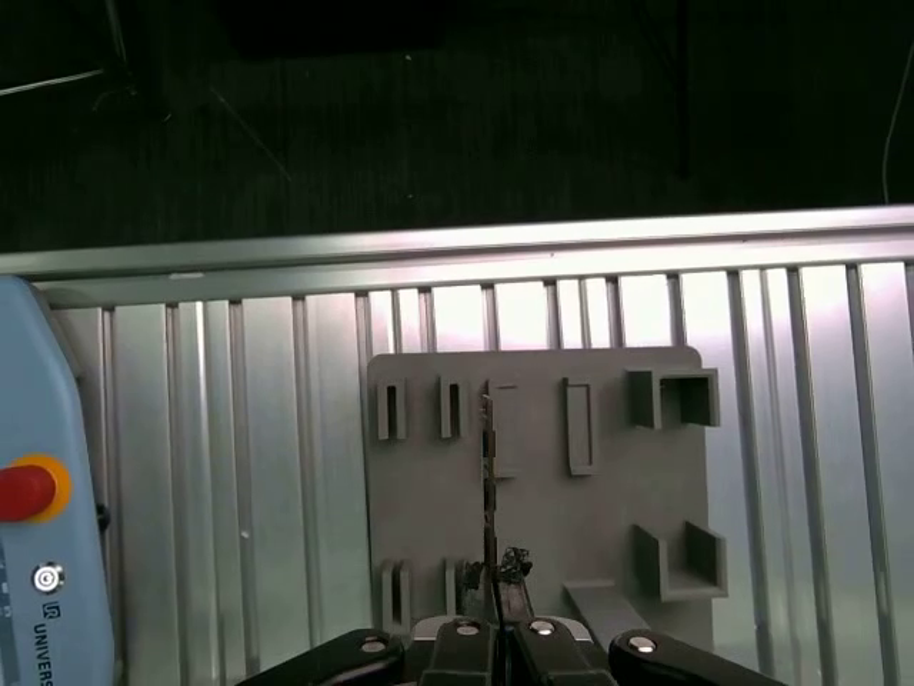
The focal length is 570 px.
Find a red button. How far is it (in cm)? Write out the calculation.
Location: (26, 486)
Endpoints: (28, 466), (28, 518)
Apparent span = 518 - 466 = 52 px
Actual span ~ 2.7 cm
Distance from the camera = focal length * actual span / apparent span = 570 * 2.7 / 52 = 29.6 cm
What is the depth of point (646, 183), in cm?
120.4
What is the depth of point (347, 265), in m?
0.359
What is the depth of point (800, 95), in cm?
123.2
